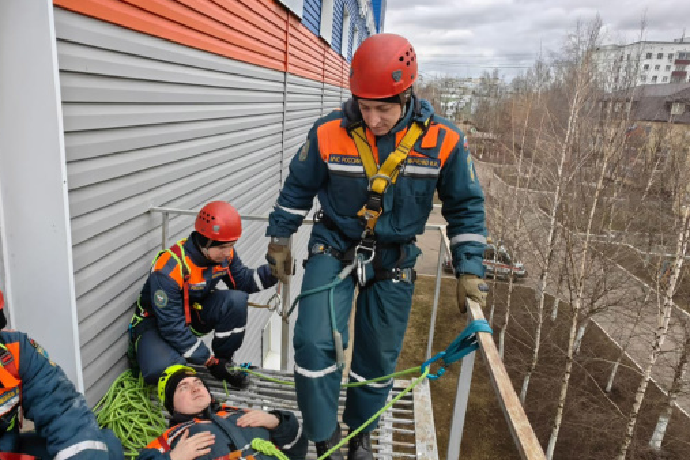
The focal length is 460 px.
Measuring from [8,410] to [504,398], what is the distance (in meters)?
2.30

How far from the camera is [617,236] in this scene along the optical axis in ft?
51.1

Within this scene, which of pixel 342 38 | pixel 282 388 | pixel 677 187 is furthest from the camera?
pixel 342 38

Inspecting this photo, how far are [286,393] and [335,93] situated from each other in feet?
44.9

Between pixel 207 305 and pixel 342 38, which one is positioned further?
pixel 342 38

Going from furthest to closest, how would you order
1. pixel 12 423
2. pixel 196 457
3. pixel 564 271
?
pixel 564 271, pixel 196 457, pixel 12 423

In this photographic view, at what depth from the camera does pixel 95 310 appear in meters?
3.25

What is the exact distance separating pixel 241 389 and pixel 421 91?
6249cm

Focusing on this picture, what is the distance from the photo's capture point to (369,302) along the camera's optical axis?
2.88 metres

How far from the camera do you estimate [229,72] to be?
592 cm

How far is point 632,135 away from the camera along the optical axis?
15.6 meters

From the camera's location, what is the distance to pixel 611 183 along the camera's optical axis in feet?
46.7

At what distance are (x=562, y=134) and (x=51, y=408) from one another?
1648 centimetres

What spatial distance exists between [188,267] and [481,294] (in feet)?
7.34

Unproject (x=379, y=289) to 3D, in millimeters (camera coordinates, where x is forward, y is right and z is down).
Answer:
(2857, 199, 361)

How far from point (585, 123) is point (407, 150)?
1396 cm

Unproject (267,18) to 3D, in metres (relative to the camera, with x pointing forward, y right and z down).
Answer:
(7.43, -1.30, -3.50)

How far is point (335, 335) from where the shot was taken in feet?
8.67

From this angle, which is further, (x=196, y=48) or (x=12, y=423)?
(x=196, y=48)

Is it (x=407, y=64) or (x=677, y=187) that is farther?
(x=677, y=187)

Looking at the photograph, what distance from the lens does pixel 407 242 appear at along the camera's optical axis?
2904mm

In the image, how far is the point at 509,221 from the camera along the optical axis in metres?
18.8

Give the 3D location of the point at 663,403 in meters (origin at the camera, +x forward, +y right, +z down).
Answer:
(15.64, 10.19, 5.57)
